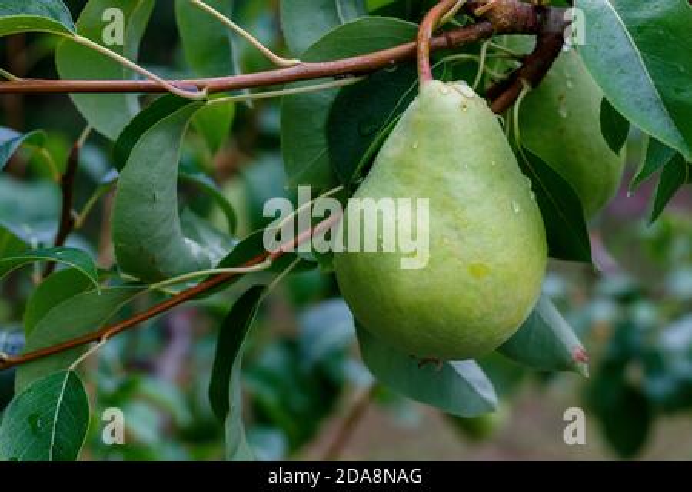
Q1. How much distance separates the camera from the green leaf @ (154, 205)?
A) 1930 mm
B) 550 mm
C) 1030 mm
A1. B

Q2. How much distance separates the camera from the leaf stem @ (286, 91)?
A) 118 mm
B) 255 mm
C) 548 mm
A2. C

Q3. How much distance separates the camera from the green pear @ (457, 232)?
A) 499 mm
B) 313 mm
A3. A

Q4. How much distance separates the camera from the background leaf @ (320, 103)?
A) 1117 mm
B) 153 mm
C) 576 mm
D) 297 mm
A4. C

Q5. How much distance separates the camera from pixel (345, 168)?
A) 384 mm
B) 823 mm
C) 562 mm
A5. C

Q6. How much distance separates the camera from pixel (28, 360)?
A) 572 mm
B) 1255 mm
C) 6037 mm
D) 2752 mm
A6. A

